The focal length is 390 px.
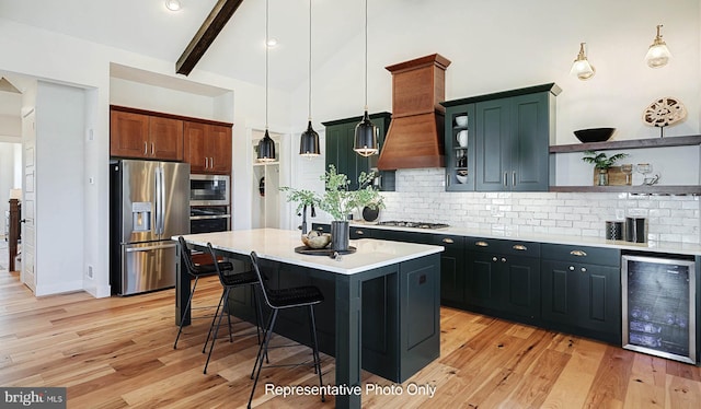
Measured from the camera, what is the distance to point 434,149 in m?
4.67

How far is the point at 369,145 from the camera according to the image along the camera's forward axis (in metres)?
3.05

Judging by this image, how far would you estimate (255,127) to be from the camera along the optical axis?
6.48 m

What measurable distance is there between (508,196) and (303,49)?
3856 millimetres

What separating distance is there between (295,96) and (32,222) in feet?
14.1

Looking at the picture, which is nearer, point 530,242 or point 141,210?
point 530,242

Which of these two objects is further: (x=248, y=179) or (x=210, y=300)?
(x=248, y=179)

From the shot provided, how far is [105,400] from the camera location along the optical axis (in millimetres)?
2404

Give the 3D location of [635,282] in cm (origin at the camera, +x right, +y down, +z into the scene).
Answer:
(236, 65, 320)

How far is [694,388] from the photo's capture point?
2.58 metres

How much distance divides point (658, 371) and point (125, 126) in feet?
19.7

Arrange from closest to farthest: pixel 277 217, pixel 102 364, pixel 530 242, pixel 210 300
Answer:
pixel 102 364, pixel 530 242, pixel 210 300, pixel 277 217

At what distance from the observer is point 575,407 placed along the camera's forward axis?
235 cm

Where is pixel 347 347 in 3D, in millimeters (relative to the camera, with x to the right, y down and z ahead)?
(-16, 830, 2244)

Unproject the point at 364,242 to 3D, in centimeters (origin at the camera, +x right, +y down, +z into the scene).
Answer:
(12, 32, 332)

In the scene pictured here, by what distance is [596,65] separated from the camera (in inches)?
155

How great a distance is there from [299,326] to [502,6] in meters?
4.31

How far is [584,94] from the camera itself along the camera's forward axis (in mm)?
4027

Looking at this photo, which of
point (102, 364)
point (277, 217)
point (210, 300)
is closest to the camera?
point (102, 364)

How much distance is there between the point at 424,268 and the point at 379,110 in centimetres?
352

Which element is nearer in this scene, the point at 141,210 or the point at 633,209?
the point at 633,209

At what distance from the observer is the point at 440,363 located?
2957mm

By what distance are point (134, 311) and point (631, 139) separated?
5397 mm
